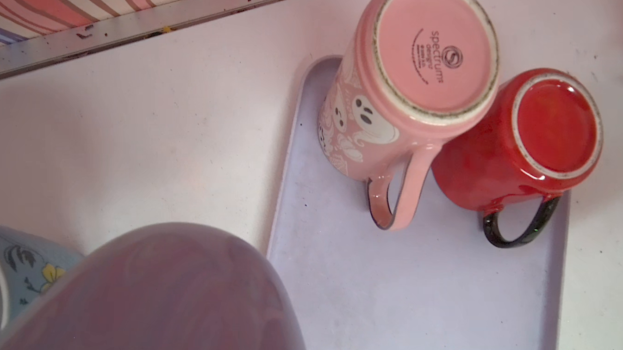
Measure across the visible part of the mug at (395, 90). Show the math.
True size ≈ 7.6 cm
Opposite edges: (344, 55), (458, 134)
Size in the image = √((458 − 344)² + (134 − 55)²) = 139 px
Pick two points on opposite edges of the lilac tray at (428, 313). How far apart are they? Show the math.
True size ≈ 26.2 cm
Opposite edges: (276, 270), (559, 297)
Size in the image = √((559 − 276)² + (297 − 270)²) = 284 px
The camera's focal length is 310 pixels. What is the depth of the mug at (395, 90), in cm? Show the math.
Distance = focal length × true size ÷ size in the image = 310 × 7.6 ÷ 139 = 16.9 cm
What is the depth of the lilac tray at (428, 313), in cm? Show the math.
Distance = focal length × true size ÷ size in the image = 310 × 26.2 ÷ 284 = 28.6 cm
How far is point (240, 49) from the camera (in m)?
0.27
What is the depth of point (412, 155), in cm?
18.6
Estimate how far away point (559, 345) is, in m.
0.29
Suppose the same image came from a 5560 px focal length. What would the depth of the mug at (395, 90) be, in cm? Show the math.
Distance = focal length × true size ÷ size in the image = 5560 × 7.6 ÷ 139 = 304.0 cm
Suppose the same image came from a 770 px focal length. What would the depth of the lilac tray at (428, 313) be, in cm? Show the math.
Distance = focal length × true size ÷ size in the image = 770 × 26.2 ÷ 284 = 71.0 cm
